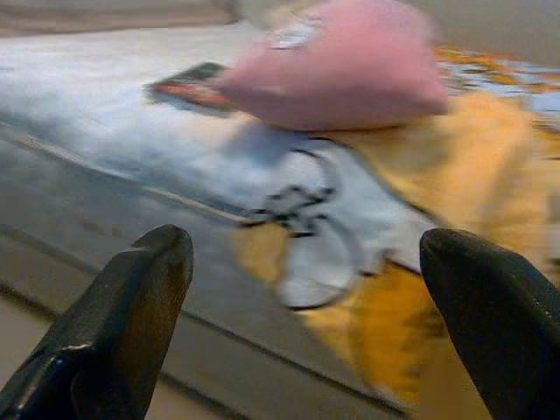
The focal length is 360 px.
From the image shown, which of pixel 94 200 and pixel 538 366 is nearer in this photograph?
pixel 538 366

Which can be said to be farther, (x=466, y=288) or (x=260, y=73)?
(x=260, y=73)

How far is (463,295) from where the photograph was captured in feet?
0.27

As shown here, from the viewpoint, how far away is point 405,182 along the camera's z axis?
40.0cm

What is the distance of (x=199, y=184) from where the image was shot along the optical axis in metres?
0.51

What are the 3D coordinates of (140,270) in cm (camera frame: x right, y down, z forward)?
(-2.8, 1.2, 7.2)

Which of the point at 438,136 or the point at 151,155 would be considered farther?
the point at 151,155

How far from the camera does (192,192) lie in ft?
1.69

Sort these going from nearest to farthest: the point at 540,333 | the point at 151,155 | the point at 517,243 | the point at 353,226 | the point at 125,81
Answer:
1. the point at 540,333
2. the point at 517,243
3. the point at 353,226
4. the point at 151,155
5. the point at 125,81

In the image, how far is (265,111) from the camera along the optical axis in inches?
17.42

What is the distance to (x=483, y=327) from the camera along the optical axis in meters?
0.08

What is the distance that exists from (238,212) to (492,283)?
42.8 cm

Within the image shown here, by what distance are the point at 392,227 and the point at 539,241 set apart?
133 mm

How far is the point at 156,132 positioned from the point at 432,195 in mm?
399

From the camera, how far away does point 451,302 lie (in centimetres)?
8.9

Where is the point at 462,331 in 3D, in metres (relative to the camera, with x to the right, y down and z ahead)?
(0.044, 0.029, 0.085)

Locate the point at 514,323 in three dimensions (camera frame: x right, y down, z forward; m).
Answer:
(0.044, 0.021, 0.067)

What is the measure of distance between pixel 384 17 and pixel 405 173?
0.625 feet

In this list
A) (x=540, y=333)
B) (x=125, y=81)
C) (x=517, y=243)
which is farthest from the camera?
(x=125, y=81)

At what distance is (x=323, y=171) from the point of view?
42.4cm

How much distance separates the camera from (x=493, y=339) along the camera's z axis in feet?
0.24

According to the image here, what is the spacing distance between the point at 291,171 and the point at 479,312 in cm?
37.0

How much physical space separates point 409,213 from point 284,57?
0.23m
